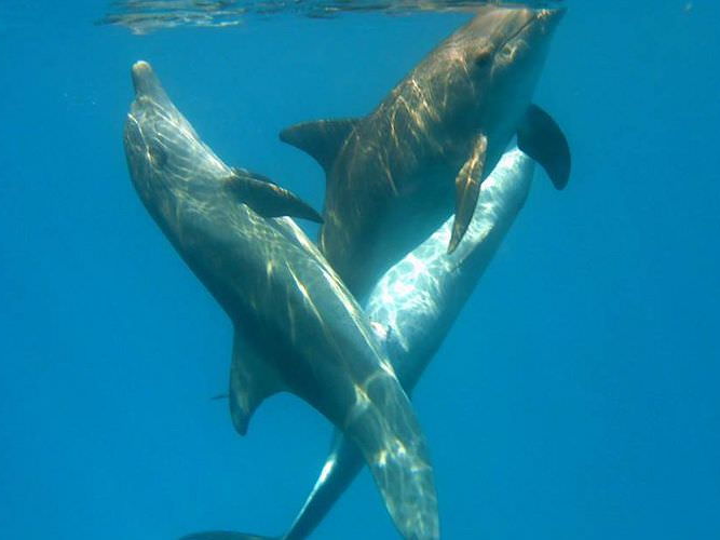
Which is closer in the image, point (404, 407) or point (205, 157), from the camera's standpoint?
point (404, 407)

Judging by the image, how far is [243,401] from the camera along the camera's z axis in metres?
7.54

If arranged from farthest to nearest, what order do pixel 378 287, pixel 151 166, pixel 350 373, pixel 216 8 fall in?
pixel 216 8
pixel 378 287
pixel 151 166
pixel 350 373

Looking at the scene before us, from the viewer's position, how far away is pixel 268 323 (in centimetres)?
710

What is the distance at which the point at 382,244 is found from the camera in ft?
26.0

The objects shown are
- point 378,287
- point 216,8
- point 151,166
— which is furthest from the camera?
point 216,8

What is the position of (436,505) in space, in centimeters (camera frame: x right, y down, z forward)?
(64, 196, 658)

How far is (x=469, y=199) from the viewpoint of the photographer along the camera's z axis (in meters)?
6.70

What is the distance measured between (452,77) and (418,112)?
449 mm

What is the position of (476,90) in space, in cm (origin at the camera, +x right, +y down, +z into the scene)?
(105, -162, 714)

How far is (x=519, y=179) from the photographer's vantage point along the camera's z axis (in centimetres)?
1151

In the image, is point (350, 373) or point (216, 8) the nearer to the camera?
point (350, 373)

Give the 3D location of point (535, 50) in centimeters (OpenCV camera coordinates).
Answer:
(160, -200, 719)

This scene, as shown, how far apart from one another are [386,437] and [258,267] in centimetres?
191

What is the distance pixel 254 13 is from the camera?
23.3 metres

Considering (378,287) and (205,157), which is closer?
(205,157)

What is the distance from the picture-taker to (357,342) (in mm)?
7126

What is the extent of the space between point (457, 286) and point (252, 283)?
4114 millimetres

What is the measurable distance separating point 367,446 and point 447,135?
288cm

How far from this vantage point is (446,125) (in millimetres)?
7221

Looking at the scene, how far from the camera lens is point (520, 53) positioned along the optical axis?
7.12 m

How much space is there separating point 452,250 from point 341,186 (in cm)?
176

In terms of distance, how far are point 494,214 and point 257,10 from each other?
1435 centimetres
